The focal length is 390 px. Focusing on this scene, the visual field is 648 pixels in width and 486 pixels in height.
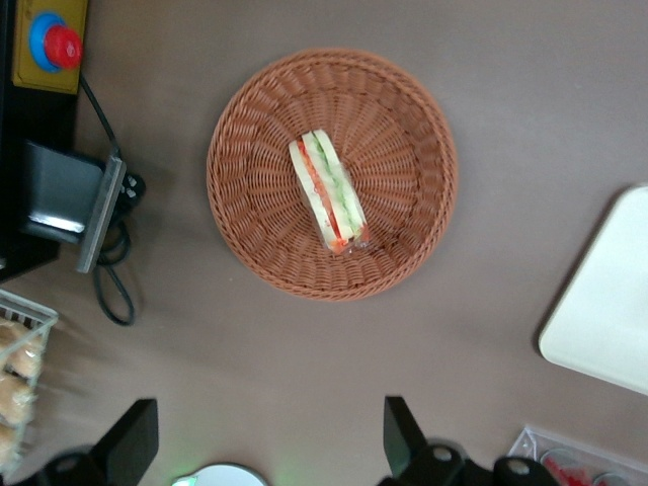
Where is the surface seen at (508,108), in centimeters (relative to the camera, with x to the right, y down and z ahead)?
(22.4, -17.1, 48.0)

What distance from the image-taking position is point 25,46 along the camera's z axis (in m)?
0.378

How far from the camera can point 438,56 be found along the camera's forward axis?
469 millimetres

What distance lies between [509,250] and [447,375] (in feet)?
0.670

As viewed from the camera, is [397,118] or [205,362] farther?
[205,362]

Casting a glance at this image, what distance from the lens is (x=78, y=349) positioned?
604mm

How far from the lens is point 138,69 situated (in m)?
0.491

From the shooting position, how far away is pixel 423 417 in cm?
60.1

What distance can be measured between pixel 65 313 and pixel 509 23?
719 millimetres

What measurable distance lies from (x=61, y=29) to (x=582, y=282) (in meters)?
0.688

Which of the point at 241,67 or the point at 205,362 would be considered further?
the point at 205,362

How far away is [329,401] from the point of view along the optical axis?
0.603 m

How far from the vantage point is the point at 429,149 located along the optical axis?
0.472 meters

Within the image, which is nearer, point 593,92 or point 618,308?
point 593,92

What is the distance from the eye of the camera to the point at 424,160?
1.588 ft

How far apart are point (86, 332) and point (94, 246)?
0.216 metres

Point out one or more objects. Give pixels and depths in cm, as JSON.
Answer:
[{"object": "tray", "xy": [606, 314], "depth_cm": 53.8}, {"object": "sandwich", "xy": [328, 192], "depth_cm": 44.0}]

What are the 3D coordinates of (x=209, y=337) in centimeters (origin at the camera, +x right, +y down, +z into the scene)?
(-17.6, 13.4, 58.6)
